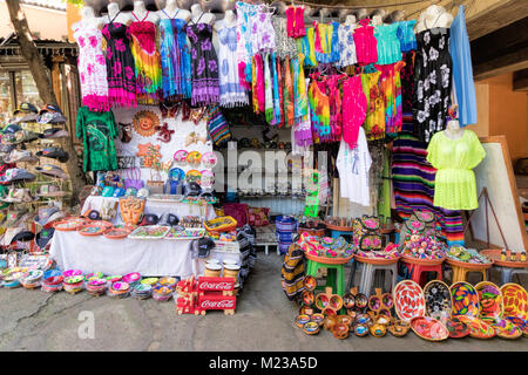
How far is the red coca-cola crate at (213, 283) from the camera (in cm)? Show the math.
Edge pixels: (196, 283), (234, 285)
True size ≈ 36.6 cm
Size in pixels = √((234 − 196)² + (285 − 283)²) = 38 px
Focal length ≈ 300 px
Distance from the camera = focal length × true size ÷ size in pixels = 300 × 36.6 ÷ 38 = 288.9 cm
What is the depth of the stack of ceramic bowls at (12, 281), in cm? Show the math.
Edge pixels: (2, 280), (20, 280)
True size ≈ 20.5 cm
Size in pixels = 20 − 2 = 18 px
Distance from the camera = focal length × true size ÷ size in pixels = 300 × 20.5 ÷ 18 = 341.7 cm
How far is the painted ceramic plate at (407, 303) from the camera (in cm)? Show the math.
Edge pixels: (409, 280), (409, 322)
True size ≈ 38.8 cm
Size in pixels = 322 − 280 = 42 px
Distance from the camera = focal length × true size ÷ size in pixels = 300 × 38.8 ÷ 42 = 277.1 cm
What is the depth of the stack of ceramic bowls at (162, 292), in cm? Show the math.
Edge pixels: (152, 292), (174, 292)
True size ≈ 23.1 cm
Size in pixels = 174 − 152 = 22 px
Distance from the camera = focal length × true size ÷ size in pixels = 300 × 23.1 ÷ 22 = 315.0 cm
